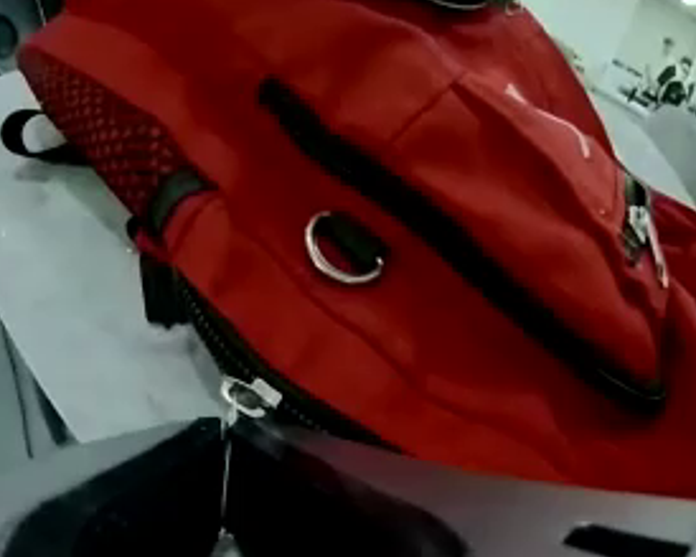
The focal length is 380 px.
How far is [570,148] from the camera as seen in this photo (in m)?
0.15

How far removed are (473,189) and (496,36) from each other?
157 millimetres

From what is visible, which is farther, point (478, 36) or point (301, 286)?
point (478, 36)

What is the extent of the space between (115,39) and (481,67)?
19.5 centimetres

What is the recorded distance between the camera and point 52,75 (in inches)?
5.12

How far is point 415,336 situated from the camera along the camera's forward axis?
0.458 feet

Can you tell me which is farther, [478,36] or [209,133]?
[478,36]

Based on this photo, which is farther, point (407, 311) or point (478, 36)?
point (478, 36)

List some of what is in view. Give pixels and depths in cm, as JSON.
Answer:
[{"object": "red bag", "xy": [473, 174], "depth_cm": 13.6}, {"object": "counter", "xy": [54, 311], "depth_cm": 11.5}]

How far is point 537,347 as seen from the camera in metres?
0.15

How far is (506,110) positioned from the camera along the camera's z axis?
138 millimetres

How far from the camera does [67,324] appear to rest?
0.12 m

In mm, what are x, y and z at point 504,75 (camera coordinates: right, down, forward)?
(100, -118, 220)

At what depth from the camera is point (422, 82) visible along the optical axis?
128 millimetres

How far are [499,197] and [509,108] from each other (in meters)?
0.04

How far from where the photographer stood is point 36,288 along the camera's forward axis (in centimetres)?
11.7

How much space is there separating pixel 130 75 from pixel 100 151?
3.5 centimetres

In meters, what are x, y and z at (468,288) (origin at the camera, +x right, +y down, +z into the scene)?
(0.045, 0.004, 0.148)
